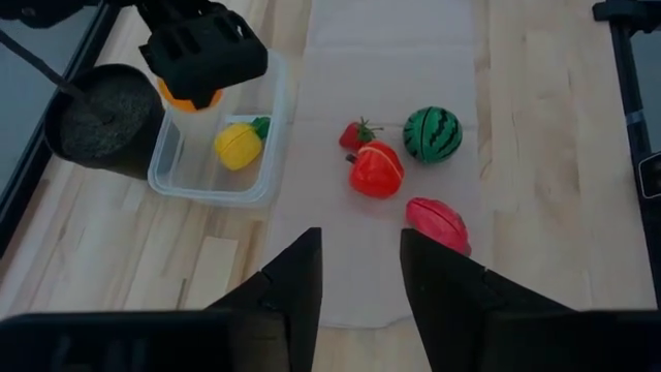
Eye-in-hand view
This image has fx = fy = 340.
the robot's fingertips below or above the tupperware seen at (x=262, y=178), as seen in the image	below
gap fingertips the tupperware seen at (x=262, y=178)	227 millimeters
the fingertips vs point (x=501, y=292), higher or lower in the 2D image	higher
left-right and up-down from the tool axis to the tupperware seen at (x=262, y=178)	left 78 millimeters and down 45 millimeters
